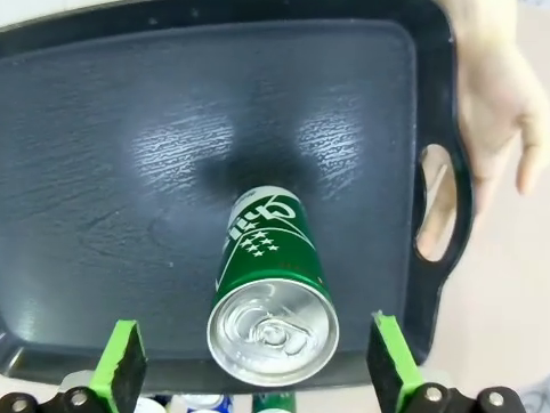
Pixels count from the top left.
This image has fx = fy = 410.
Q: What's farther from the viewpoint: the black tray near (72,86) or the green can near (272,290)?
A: black tray
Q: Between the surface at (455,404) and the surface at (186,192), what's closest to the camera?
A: surface at (455,404)
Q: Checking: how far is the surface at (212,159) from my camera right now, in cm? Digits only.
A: 33.3
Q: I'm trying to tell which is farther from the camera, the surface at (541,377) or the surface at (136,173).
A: surface at (541,377)
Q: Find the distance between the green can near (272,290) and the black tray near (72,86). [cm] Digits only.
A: 25.5
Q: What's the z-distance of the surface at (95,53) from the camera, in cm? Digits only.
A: 30.3
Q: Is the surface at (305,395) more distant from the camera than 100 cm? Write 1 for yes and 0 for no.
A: 0
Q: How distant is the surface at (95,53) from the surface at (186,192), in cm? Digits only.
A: 14.1
